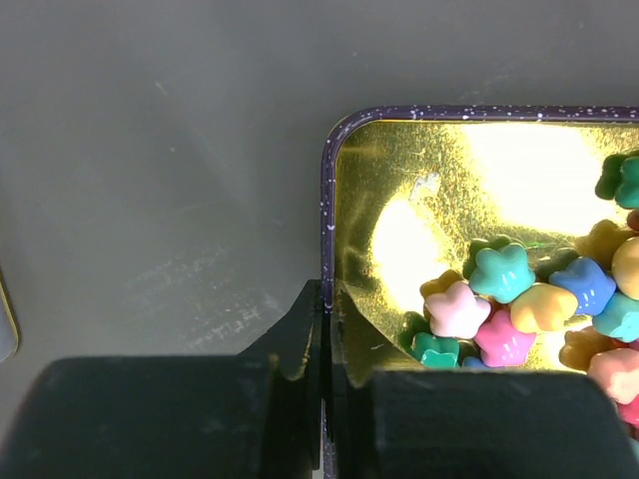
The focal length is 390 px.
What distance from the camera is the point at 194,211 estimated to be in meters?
0.164

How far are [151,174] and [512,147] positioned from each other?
143 millimetres

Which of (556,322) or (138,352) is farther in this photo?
(138,352)

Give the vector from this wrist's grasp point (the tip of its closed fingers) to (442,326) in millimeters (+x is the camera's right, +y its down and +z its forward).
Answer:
(46, 15, 5)

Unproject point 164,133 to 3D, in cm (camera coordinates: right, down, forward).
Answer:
(-6.4, -4.3, 15.6)

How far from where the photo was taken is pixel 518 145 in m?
0.145

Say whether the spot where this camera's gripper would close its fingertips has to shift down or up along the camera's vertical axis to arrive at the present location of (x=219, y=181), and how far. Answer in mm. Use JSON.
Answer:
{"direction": "up", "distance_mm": 43}

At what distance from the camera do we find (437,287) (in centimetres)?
15.8

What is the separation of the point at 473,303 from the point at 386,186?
5.7 cm

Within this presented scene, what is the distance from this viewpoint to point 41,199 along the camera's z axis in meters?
0.162

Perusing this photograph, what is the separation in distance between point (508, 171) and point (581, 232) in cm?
3.9

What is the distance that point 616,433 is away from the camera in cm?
3.0

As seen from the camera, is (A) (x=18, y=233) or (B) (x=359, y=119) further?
(A) (x=18, y=233)

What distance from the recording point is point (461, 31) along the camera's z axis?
146mm

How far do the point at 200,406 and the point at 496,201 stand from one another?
0.144 m

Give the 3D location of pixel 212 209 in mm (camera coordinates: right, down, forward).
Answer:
(-47, -13, 164)

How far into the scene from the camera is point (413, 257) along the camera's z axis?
15.6 centimetres

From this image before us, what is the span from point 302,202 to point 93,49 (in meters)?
0.099

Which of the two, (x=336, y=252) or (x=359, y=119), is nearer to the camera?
(x=359, y=119)

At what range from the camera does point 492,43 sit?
14.7cm

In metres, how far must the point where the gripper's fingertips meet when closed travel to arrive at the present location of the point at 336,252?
0.016

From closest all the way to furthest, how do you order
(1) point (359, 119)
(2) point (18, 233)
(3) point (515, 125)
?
(1) point (359, 119) → (3) point (515, 125) → (2) point (18, 233)

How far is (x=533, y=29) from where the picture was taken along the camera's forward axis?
0.479 feet

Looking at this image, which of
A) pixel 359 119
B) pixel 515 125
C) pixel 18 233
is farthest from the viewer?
pixel 18 233

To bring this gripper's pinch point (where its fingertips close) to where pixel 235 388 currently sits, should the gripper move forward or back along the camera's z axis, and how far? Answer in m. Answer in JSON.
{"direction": "back", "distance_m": 0.117}

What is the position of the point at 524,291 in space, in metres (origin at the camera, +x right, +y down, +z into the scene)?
(0.078, 0.020, 0.150)

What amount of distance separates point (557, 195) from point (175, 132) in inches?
6.00
